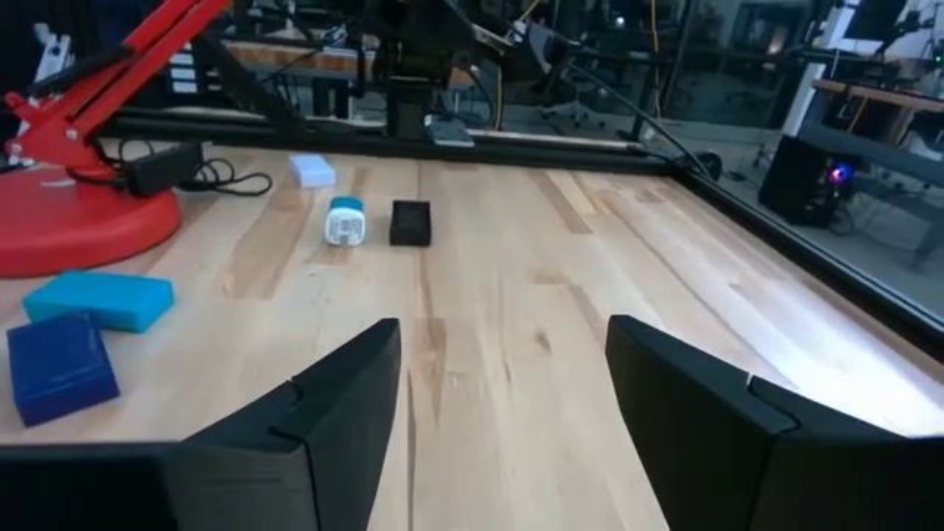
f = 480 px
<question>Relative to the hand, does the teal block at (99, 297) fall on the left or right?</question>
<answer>Left.</answer>
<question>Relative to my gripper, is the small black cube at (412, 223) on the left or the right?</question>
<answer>Left.</answer>
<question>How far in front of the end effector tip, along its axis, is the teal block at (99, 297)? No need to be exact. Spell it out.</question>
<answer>One hundred forty-seven millimetres.</answer>
